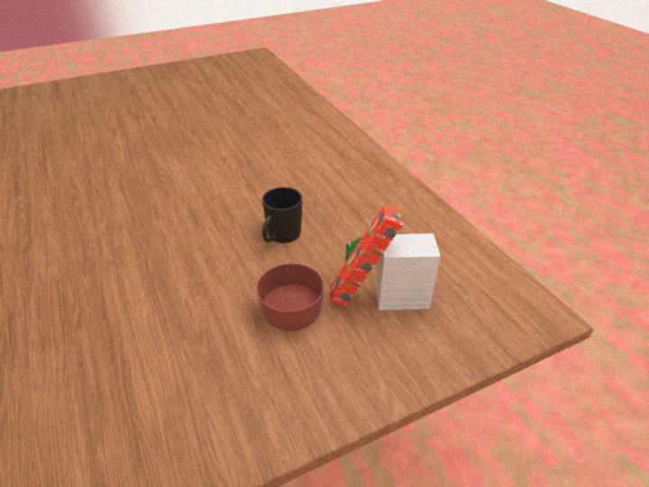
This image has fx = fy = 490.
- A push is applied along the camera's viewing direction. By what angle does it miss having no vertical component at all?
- 40°
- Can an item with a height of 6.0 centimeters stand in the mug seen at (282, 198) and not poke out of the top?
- Yep
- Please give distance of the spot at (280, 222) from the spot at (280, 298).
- 18.3 centimeters
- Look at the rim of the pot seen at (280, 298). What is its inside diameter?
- 12.3 centimeters
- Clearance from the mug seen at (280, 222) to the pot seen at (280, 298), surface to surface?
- 10.7 centimeters
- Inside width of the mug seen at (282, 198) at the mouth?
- 8.1 centimeters
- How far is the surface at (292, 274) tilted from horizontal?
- 85°
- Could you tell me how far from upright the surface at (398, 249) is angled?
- 90°
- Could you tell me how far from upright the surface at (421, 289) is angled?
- 0°
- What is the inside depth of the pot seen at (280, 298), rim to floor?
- 5.2 centimeters
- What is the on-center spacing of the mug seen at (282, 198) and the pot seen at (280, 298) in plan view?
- 23.6 centimeters
